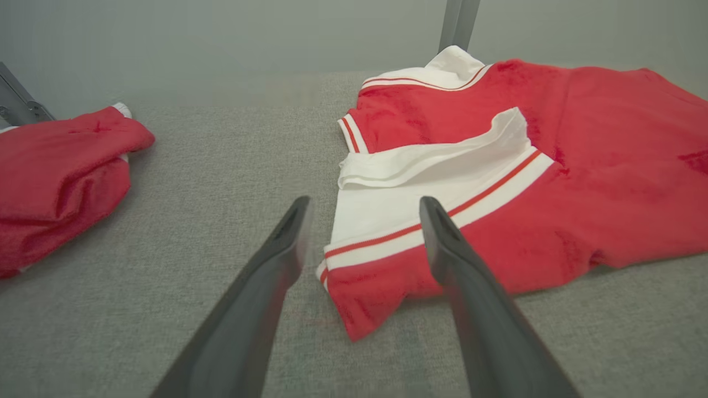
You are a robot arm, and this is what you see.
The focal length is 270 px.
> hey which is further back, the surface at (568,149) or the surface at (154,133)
the surface at (154,133)
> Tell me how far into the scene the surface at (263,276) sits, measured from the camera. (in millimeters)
71 mm
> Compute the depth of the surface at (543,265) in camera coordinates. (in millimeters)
139 mm
